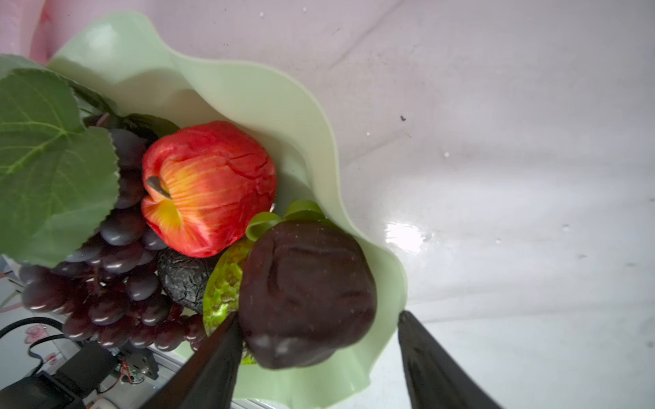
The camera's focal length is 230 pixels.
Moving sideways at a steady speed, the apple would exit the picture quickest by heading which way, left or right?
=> Left
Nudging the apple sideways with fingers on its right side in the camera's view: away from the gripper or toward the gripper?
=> Away from the gripper
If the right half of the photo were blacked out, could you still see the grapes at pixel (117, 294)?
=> Yes
